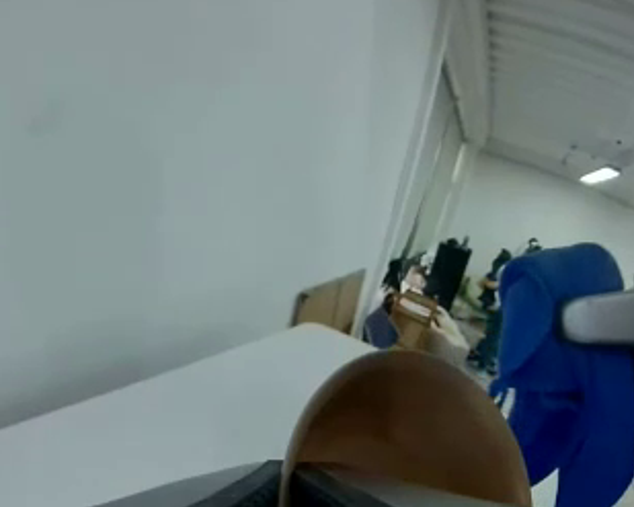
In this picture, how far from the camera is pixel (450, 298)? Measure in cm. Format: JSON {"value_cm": 396.4}
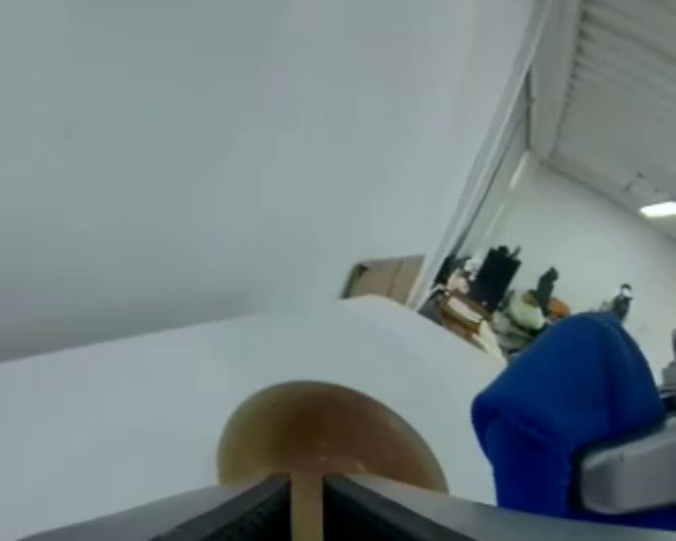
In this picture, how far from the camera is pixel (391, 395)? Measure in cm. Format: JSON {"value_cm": 29.6}
